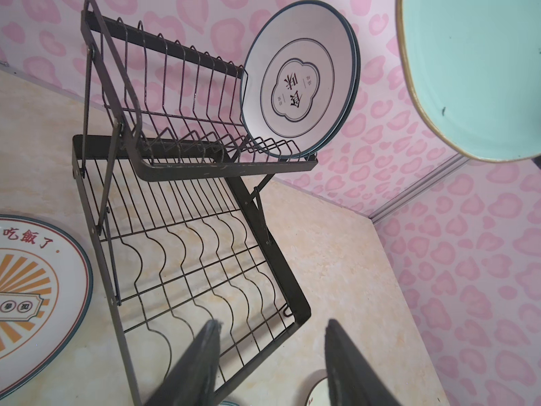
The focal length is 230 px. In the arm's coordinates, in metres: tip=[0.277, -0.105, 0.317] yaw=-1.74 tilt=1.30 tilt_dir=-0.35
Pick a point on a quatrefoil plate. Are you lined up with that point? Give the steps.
Quatrefoil plate: at (300, 84)
Where the gripper would land if lowered straight down: (132, 401)
Offset right in the picture ≈ 0.050 m
Offset up in the picture ≈ 0.331 m
Picture right, in the arm's axes = (cos(yaw), sin(yaw)) = (cos(-1.74), sin(-1.74)) = (-0.168, -0.986)
Picture up, in the arm's axes = (-sin(yaw), cos(yaw)) = (0.986, -0.168)
Move = offset right * picture right + offset up * picture up = 0.050 * (-0.168, -0.986) + 0.331 * (0.986, -0.168) = (0.318, -0.105) m
Goal = tip + move = (0.277, -0.105) + (0.318, -0.105) = (0.595, -0.210) m
Length of the move = sqrt(0.318^2 + (-0.105)^2) = 0.335 m
Lined up (within 0.02 m)? 0.335 >= 0.02, so no
